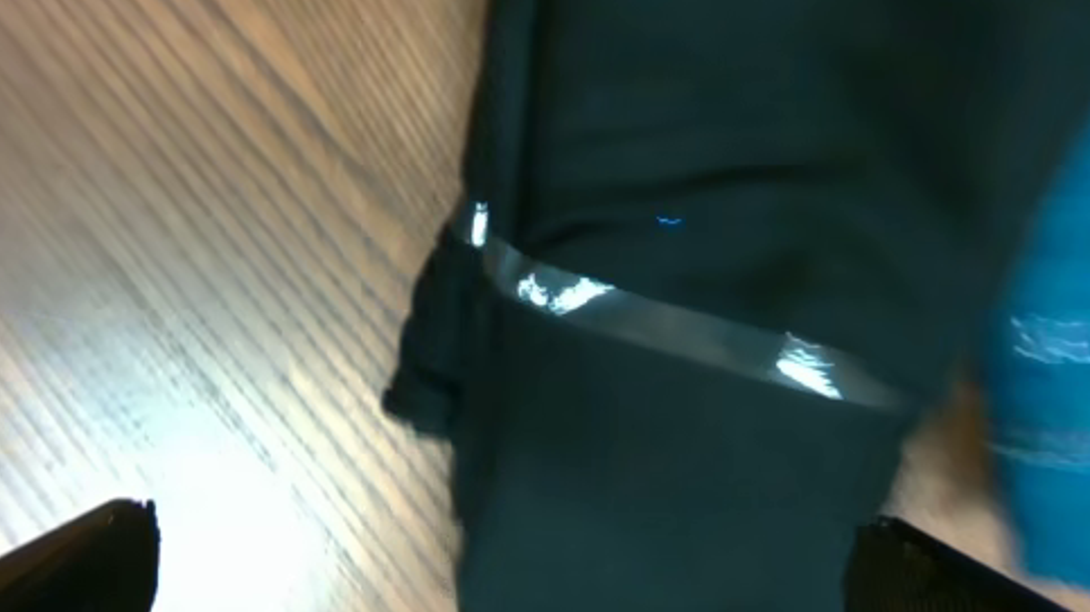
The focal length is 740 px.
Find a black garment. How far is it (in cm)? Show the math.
Position in the image: (804, 53)
Edges: (466, 190), (979, 314)
Apparent size = √((979 - 466)² + (314 - 190)²) = 528 px
Actual size ≈ 14.5 cm
Depth = focal length · actual size / apparent size = 740 · 14.5 / 528 = 20.3 cm
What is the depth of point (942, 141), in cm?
18.6
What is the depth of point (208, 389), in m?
0.24
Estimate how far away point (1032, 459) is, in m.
0.22
